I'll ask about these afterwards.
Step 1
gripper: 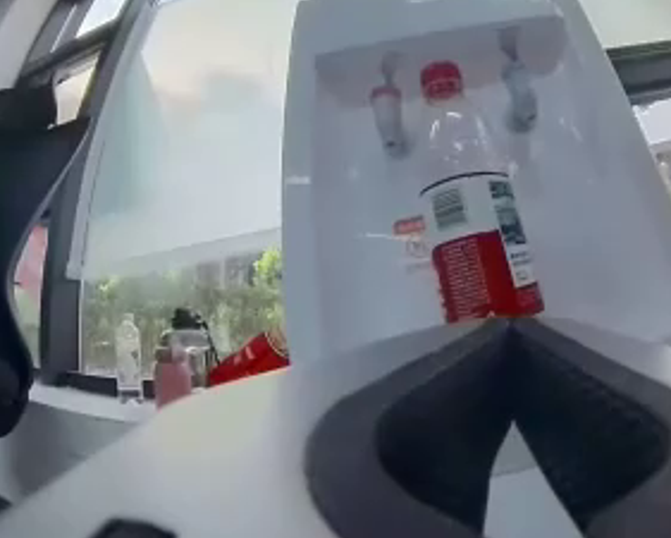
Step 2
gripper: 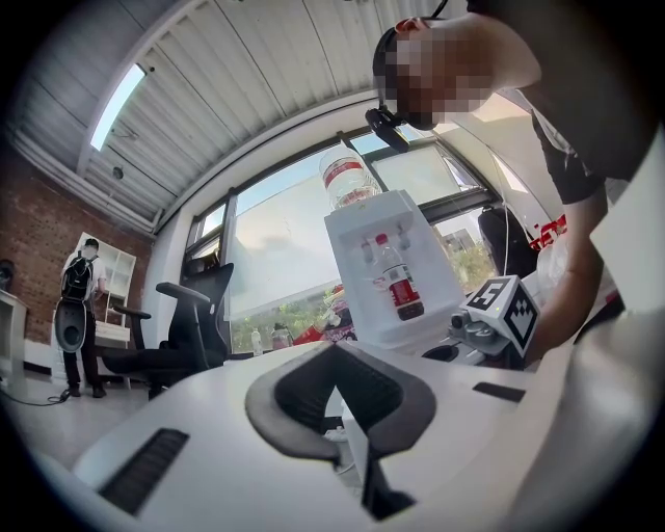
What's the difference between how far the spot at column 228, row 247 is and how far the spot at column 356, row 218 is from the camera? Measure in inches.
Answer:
Looks like 42.4 in.
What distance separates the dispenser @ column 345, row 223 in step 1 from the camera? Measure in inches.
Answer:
That's 10.9 in.
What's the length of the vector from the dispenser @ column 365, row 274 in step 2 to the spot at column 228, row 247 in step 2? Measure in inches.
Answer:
My estimate is 66.1 in.
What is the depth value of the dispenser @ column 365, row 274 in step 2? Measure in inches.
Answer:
I'd estimate 16.4 in.
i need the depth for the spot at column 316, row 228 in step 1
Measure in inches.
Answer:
It's 10.9 in away.
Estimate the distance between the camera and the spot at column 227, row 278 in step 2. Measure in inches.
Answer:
Approximately 33.5 in.
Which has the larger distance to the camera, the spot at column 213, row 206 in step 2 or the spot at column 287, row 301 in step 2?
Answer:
The spot at column 213, row 206 in step 2 sits farther back.
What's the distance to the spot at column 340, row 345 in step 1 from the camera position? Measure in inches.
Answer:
Estimated at 10.1 in.
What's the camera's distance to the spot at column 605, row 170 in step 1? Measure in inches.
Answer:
It's roughly 8.2 in from the lens.
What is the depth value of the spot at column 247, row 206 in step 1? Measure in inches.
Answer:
About 43.1 in from the camera.
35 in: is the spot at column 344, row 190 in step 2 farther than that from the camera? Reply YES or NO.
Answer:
NO
